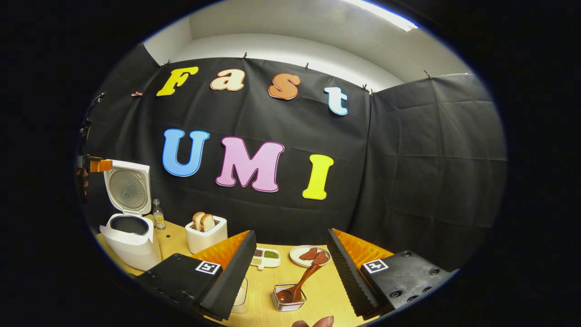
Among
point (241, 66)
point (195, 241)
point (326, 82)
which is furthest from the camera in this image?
point (326, 82)

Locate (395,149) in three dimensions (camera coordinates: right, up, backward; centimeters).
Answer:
(70.9, 13.8, -79.5)

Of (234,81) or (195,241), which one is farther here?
(234,81)

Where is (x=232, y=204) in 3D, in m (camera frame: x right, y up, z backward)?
(-0.336, -0.242, -0.759)

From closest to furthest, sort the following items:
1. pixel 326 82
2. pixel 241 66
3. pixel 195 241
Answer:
1. pixel 195 241
2. pixel 241 66
3. pixel 326 82

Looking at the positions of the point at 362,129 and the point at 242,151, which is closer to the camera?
the point at 242,151

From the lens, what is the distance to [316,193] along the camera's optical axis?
0.89 m

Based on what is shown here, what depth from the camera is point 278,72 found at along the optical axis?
0.83 metres

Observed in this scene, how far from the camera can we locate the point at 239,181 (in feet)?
2.54

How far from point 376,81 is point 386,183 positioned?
4.050 ft

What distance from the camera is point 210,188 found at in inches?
28.88

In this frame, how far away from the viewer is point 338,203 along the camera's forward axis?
92.5 centimetres

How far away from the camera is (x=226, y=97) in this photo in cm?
74.8

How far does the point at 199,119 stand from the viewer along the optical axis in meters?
0.70

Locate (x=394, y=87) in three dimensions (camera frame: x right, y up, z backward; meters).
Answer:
(0.879, 0.763, -0.813)

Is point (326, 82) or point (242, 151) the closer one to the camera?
point (242, 151)

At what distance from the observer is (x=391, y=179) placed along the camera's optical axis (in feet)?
2.58

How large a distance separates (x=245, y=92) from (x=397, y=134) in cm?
106.9

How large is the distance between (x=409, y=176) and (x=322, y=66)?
118.3 centimetres

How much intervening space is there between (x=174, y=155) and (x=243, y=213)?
0.57 m

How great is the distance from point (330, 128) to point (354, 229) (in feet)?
2.74

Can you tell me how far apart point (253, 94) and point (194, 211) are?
0.90 m

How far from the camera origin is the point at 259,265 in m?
0.45
